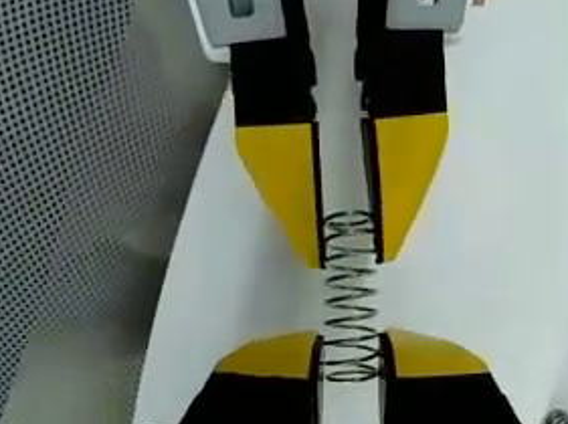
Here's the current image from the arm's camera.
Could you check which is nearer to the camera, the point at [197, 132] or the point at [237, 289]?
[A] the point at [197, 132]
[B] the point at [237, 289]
B

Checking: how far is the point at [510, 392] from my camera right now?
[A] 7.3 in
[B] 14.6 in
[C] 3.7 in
A

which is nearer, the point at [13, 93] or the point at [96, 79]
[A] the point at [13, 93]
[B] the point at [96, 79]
A

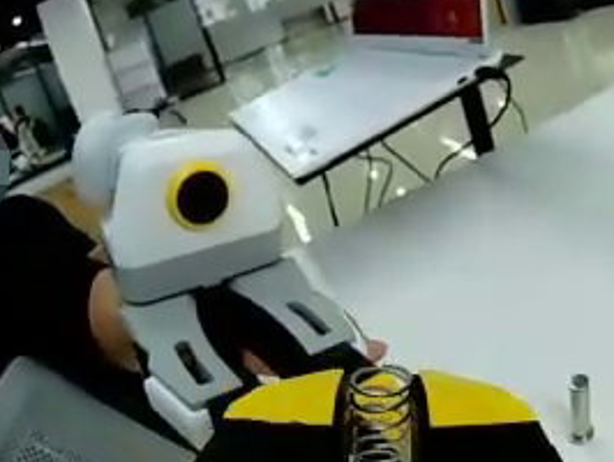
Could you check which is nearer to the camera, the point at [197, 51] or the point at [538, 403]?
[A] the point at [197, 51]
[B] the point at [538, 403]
B

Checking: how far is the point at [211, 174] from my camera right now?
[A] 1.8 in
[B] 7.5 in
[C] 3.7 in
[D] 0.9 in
B

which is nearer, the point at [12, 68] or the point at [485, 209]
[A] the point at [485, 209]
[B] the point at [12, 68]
A

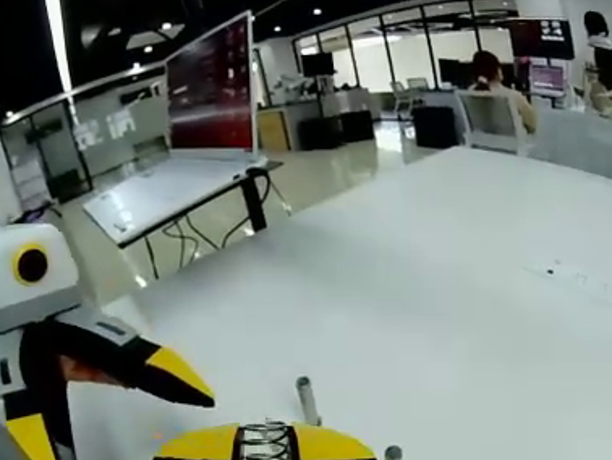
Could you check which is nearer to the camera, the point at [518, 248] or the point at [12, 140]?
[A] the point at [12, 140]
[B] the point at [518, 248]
B

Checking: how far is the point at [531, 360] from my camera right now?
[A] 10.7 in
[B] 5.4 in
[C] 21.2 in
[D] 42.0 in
A

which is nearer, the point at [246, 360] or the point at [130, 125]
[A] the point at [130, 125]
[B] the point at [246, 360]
B

